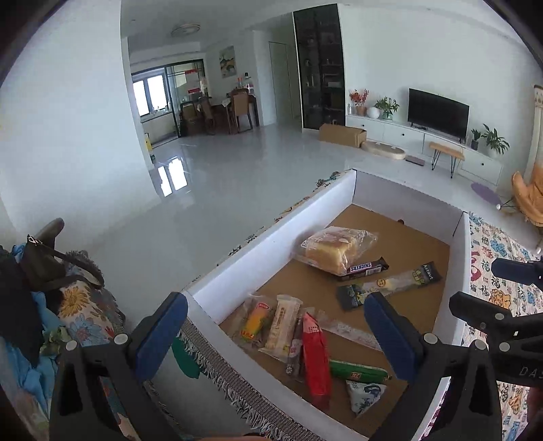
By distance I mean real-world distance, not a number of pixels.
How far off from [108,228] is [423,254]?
1.992 metres

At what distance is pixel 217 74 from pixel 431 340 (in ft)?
17.834

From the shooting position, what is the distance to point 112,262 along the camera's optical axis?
1201 millimetres

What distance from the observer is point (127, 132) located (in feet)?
3.973

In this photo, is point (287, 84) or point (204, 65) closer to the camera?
point (287, 84)

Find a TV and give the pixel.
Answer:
(437, 113)

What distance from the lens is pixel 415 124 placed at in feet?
6.734

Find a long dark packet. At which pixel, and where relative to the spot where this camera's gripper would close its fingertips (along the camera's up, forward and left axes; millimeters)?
[390,283], offset (-45, 161, -184)

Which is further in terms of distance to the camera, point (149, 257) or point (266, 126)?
point (266, 126)

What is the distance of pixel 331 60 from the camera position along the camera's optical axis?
2164 millimetres

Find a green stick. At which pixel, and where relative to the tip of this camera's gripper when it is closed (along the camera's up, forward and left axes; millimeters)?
(357, 369), offset (-127, 66, -99)

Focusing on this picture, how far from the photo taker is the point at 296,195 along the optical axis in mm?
1673

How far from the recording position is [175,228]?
146.0 centimetres

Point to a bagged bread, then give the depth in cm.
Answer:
[334,249], 30.0 cm

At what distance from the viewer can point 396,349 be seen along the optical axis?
2.48 inches

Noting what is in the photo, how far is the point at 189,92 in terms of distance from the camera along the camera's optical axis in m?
3.928

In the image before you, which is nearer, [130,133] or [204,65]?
[130,133]

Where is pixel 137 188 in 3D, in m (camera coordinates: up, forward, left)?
(0.385, 1.486, 1.173)

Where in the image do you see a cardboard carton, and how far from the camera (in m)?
[342,134], 2.509 m

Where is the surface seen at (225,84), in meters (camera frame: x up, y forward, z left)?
(3.338, 3.741, 1.096)

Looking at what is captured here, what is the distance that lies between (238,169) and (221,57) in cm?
357.3

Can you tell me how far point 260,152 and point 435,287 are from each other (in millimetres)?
2623

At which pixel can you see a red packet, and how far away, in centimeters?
[315,353], 21.0 centimeters
